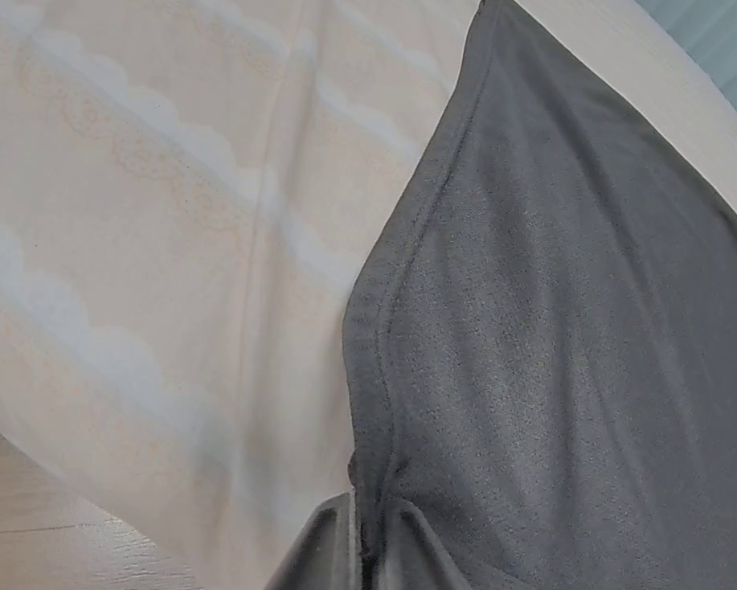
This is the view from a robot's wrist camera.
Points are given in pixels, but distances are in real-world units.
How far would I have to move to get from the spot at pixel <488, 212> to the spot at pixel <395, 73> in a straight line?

9.7 centimetres

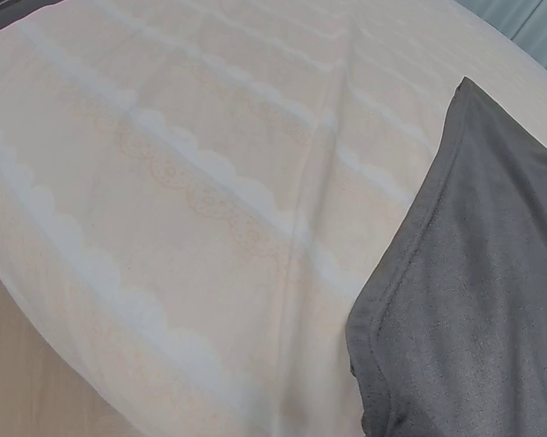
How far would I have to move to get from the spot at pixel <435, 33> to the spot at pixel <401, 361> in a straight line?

60.1 centimetres

